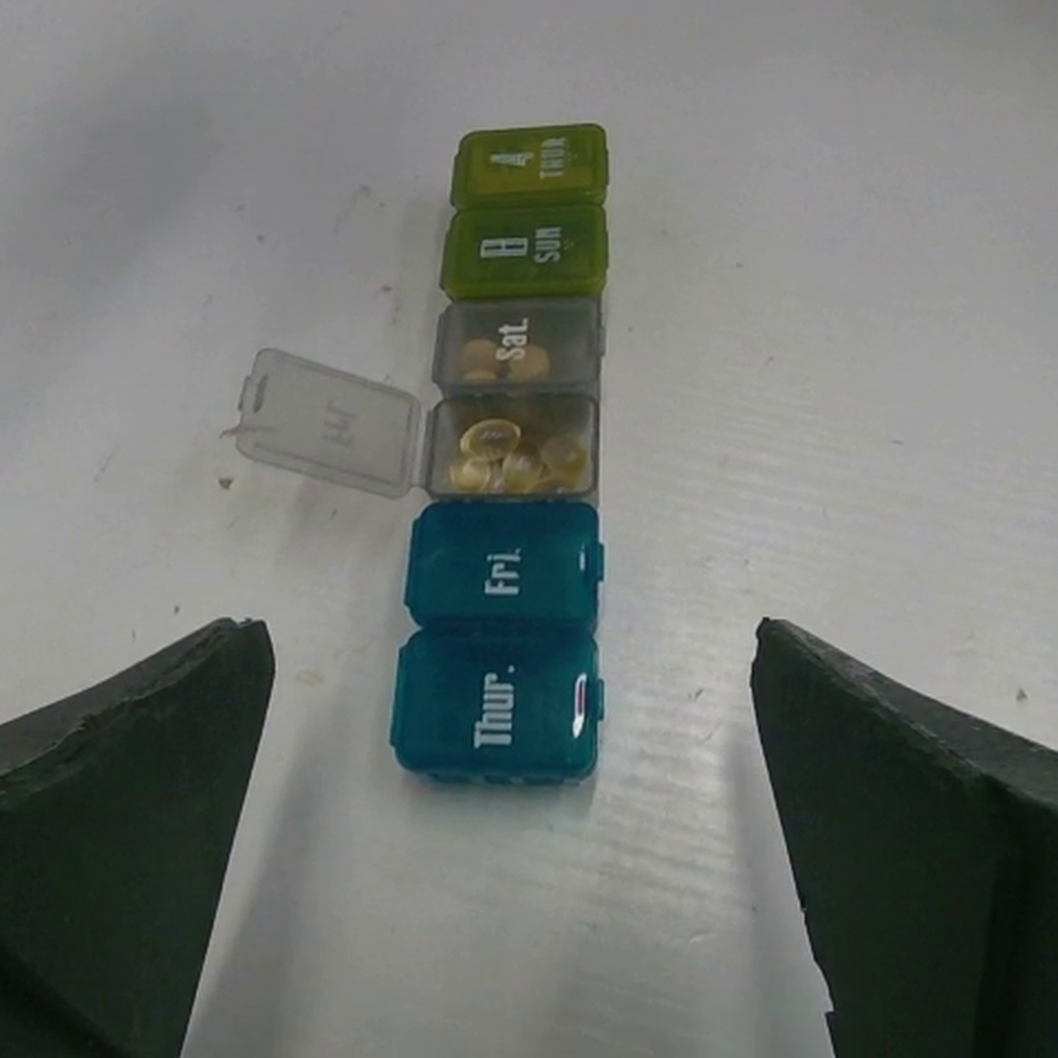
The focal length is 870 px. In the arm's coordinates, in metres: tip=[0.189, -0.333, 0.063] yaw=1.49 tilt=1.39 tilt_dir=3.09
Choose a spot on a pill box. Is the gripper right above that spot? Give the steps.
Pill box: pixel (501, 710)
Going straight down, the gripper lands at: (519, 680)
Error right in the image ≈ -0.003 m
Error up in the image ≈ -0.006 m
Image right, in the arm's axes = (cos(yaw), sin(yaw)) = (cos(1.49), sin(1.49)) = (0.081, 0.997)
Image up, in the arm's axes = (-sin(yaw), cos(yaw)) = (-0.997, 0.081)
Move = error right × image right + error up × image up = -0.003 × (0.081, 0.997) + (-0.006) × (-0.997, 0.081) = (0.006, -0.003) m
Goal = tip + move = (0.189, -0.333) + (0.006, -0.003) = (0.195, -0.336) m
Length of the move = √(0.006² + (-0.003)²) = 0.007 m
Lined up (within 0.02 m)? 0.007 < 0.02, so yes
